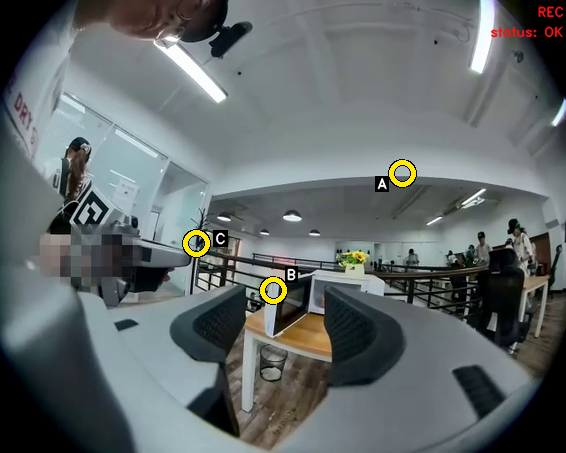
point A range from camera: 1.09 metres
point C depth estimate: 1.85 metres
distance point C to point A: 2.84 metres
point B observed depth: 0.43 metres
